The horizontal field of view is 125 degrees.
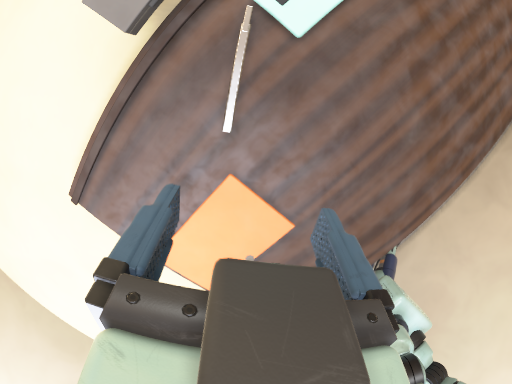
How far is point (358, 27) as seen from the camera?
0.23 meters

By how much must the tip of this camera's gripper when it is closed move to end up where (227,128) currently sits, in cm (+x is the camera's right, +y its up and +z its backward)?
(-3.1, 9.4, -12.6)

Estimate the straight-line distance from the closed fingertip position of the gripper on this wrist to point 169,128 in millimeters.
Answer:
194

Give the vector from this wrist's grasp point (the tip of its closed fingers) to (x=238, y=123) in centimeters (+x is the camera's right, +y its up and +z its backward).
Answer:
(-1.8, 10.1, -12.8)

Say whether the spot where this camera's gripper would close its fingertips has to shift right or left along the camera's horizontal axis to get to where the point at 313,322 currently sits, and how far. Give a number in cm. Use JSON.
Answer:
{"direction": "right", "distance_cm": 1.6}

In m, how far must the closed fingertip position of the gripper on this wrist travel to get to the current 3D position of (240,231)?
0.21

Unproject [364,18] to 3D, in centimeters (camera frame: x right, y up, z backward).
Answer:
(13.8, 22.0, -21.9)

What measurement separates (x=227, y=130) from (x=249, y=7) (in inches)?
6.16

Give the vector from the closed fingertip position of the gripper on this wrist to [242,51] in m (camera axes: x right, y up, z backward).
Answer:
(-0.011, 0.178, -0.082)

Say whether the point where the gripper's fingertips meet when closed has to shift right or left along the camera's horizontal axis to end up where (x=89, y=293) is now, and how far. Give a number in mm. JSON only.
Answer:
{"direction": "left", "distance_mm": 55}

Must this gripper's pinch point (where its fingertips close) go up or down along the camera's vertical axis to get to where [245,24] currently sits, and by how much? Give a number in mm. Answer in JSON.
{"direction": "up", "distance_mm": 208}

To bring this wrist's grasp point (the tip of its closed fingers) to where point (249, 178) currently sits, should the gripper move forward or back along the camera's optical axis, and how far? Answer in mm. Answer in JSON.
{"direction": "forward", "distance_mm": 164}

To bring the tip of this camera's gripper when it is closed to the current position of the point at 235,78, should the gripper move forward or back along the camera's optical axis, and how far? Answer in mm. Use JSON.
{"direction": "forward", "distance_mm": 97}

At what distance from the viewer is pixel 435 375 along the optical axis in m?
0.40

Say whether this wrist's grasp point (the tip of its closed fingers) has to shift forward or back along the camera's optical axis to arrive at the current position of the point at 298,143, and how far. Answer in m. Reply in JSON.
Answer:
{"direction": "forward", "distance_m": 0.142}

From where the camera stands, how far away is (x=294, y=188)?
331 mm

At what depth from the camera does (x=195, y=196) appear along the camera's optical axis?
1.094 feet

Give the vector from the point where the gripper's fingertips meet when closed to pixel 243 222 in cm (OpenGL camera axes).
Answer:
(-1.4, -3.1, -19.3)
